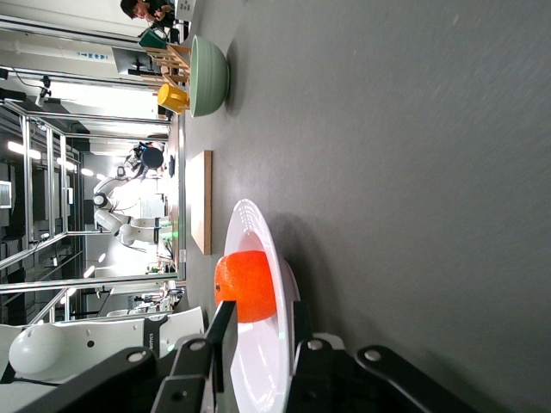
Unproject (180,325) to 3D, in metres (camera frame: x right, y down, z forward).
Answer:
(-0.235, 0.283, 0.797)

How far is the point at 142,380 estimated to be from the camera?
106 millimetres

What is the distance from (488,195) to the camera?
0.120 meters

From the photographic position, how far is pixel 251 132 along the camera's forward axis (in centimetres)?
43.0

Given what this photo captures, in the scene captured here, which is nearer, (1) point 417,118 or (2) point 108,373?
(2) point 108,373

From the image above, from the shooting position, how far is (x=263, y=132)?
15.01 inches

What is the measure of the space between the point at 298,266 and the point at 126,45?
1.461 metres

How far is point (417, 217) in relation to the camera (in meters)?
0.154

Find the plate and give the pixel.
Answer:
[258,226]

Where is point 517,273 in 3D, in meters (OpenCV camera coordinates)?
(0.080, 0.022, 0.110)

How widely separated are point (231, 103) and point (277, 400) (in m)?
0.449

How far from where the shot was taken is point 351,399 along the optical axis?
0.349 feet

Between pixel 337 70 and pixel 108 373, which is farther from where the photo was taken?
pixel 337 70

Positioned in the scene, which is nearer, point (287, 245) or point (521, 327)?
point (521, 327)

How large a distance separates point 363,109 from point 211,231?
23.48 inches

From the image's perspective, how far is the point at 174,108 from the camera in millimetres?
1019

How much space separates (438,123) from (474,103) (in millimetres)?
18

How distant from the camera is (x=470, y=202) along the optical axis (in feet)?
0.419
